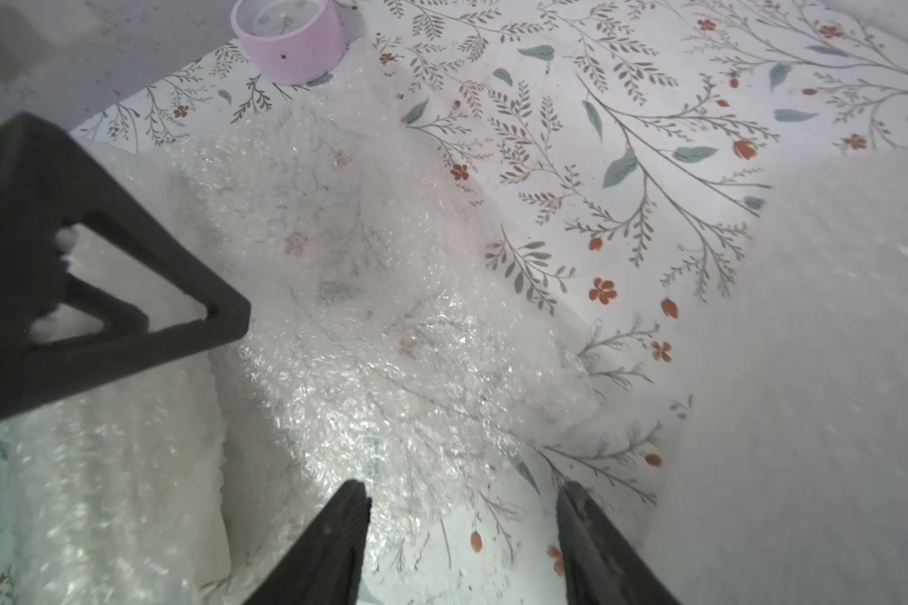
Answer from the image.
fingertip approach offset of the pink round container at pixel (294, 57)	11 inches
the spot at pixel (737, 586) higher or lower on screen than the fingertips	Lower
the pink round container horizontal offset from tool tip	Left: 6 inches
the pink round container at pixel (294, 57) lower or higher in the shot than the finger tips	Higher
